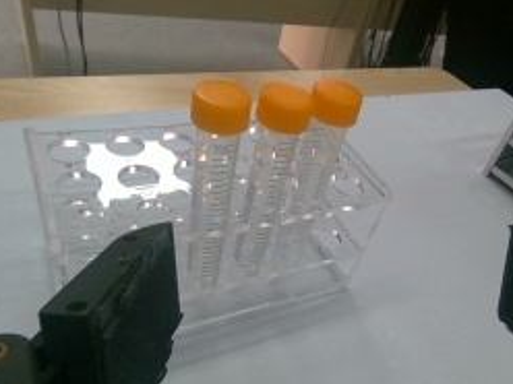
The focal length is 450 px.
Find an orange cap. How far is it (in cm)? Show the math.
Location: (222, 98)
Endpoints: (191, 107), (249, 107)
Size in the image = 249 - 191 = 58 px
Real size ≈ 2.0 cm
Distance = focal length · real size / size in the image = 450 · 2.0 / 58 = 15.5 cm
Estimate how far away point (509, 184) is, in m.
0.390
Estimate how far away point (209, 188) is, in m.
0.176
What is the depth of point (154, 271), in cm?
8.3
